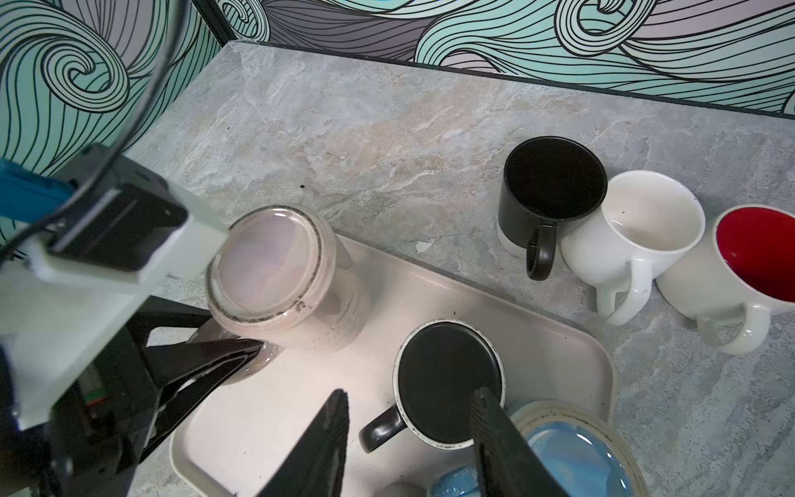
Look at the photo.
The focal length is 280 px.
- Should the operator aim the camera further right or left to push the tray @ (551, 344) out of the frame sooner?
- Left.
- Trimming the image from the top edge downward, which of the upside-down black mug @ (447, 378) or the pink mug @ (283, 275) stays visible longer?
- The upside-down black mug.
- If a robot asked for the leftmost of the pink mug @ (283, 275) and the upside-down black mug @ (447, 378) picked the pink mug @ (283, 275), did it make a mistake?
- No.
